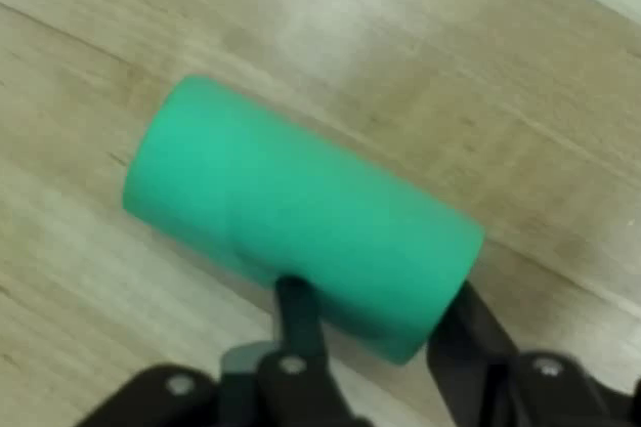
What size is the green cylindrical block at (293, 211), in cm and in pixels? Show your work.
Actual size ~ 7.5 cm
Edges: (149, 130), (449, 300)
Size in pixels = sqrt((449 - 149)**2 + (300 - 130)**2) = 345 px
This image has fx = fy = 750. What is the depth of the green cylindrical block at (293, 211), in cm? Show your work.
Depth = focal length * actual size / size in pixels = 750 * 7.5 / 345 = 16.3 cm
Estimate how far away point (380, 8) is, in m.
0.182
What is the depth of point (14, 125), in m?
0.209
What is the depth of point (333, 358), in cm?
20.0
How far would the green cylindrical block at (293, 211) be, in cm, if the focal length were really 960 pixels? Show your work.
Depth = focal length * actual size / size in pixels = 960 * 7.5 / 345 = 20.9 cm
